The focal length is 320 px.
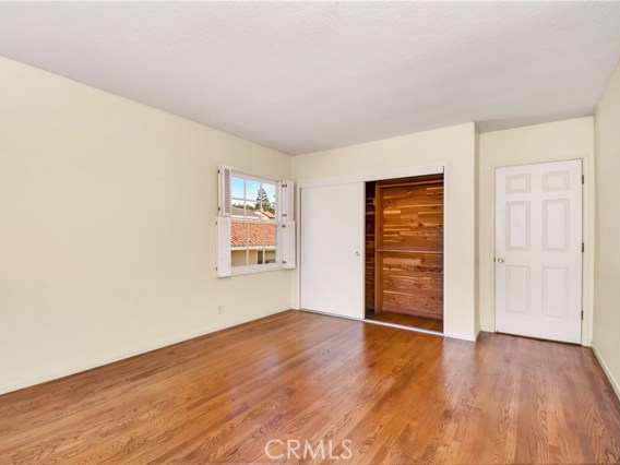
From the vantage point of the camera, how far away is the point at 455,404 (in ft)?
7.61

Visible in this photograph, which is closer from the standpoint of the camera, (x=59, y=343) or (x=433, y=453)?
(x=433, y=453)

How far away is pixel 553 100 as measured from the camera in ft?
10.3

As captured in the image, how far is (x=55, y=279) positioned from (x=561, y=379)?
423 cm

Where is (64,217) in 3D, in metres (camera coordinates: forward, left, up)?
(2.59, 2.04, 0.12)

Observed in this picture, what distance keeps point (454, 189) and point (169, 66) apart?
3.18 metres

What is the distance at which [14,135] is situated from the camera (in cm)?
234

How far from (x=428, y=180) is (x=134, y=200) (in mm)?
3882

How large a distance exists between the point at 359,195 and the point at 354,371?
2.46 meters

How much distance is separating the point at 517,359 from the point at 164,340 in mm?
3522

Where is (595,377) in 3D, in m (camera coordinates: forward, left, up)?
(2.80, -2.37, -1.20)

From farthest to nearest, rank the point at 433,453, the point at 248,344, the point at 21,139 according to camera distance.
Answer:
the point at 248,344
the point at 21,139
the point at 433,453

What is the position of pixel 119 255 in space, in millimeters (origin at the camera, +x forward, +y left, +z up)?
(2953, 1793, -220)

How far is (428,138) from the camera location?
3991 mm

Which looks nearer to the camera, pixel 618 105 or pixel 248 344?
pixel 618 105

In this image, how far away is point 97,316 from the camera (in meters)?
2.80

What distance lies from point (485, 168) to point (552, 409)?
9.01ft

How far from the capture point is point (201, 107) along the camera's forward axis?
3230 mm

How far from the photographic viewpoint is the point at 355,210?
4596 millimetres

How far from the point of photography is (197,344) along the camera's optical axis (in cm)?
343

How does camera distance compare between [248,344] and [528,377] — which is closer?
[528,377]

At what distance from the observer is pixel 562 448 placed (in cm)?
188

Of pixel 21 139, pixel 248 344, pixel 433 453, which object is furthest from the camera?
pixel 248 344
